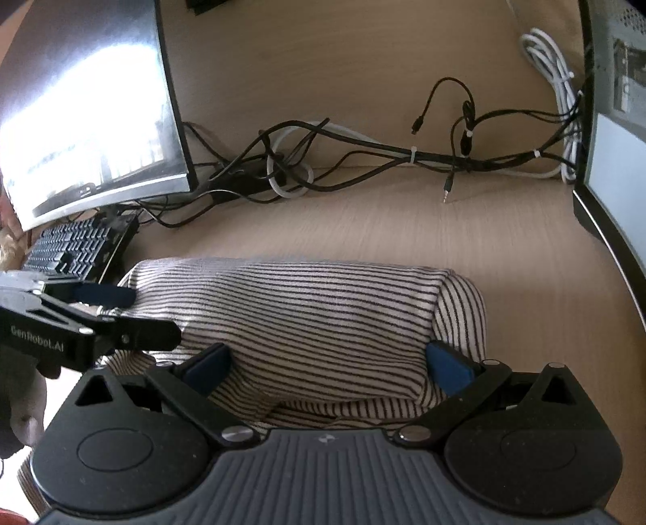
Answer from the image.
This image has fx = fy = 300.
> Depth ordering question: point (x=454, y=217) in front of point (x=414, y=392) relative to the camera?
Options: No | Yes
No
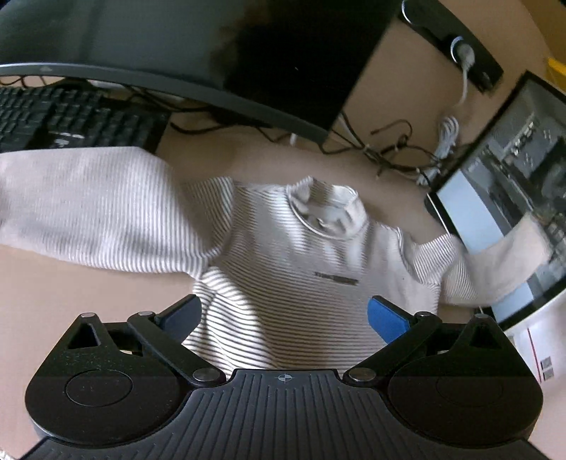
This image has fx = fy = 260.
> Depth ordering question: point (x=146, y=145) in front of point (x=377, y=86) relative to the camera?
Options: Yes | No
Yes
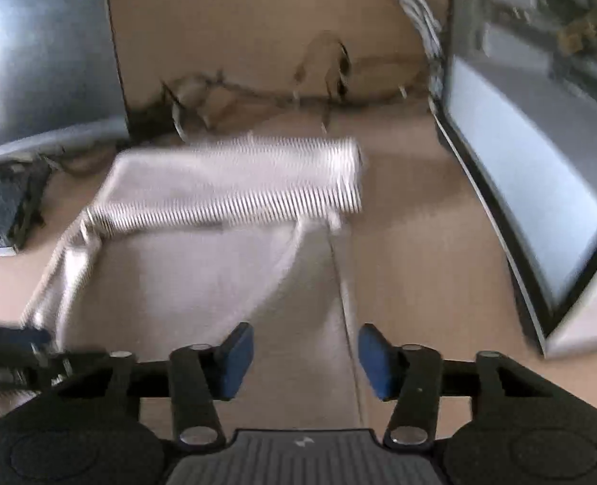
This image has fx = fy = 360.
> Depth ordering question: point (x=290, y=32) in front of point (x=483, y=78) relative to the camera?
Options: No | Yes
No
